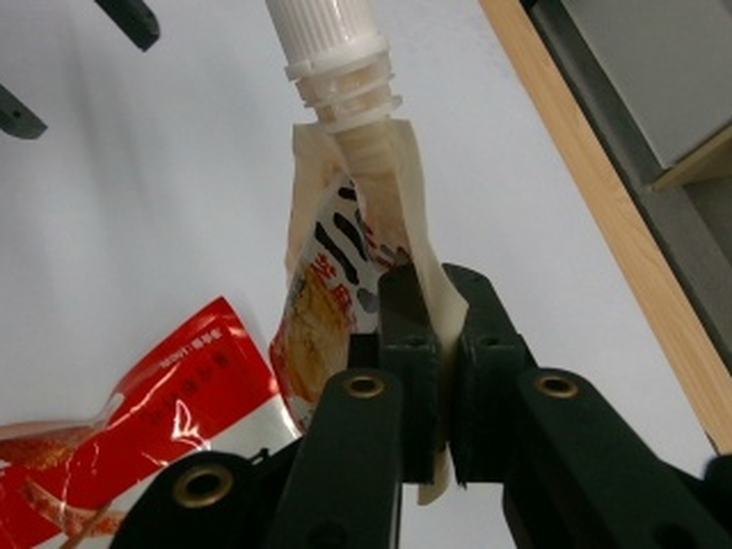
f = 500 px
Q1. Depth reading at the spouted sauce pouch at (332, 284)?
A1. Looking through the camera, the spouted sauce pouch at (332, 284) is about 13.7 cm away.

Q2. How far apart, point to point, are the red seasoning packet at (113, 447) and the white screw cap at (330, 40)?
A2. As the crow flies, the red seasoning packet at (113, 447) to the white screw cap at (330, 40) is 23.5 cm.

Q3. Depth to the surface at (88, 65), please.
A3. Relative to the camera, the surface at (88, 65) sits at a depth of 35.9 cm.

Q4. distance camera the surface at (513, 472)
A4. The surface at (513, 472) is at a depth of 7.3 cm.

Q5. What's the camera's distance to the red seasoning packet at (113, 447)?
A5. The camera is separated from the red seasoning packet at (113, 447) by 24.4 cm.

